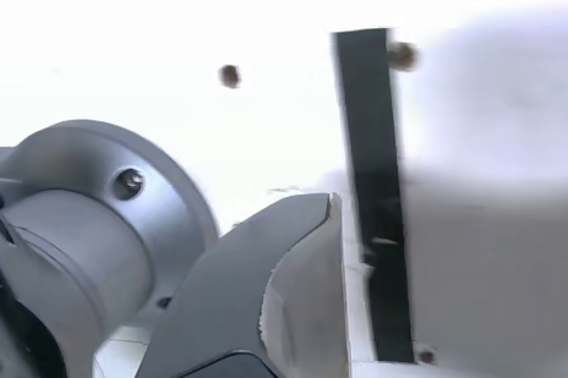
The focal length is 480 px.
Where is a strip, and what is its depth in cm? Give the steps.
Pixel: (376, 195)
Endpoints: (355, 198), (400, 195)
Apparent size = sqrt((400 - 355)^2 + (198 - 195)^2) = 45 px
Real size: about 1.8 cm
Distance = focal length * real size / apparent size = 480 * 1.8 / 45 = 19.2 cm
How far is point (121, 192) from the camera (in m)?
0.197
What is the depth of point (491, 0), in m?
0.148
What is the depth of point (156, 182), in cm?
19.9
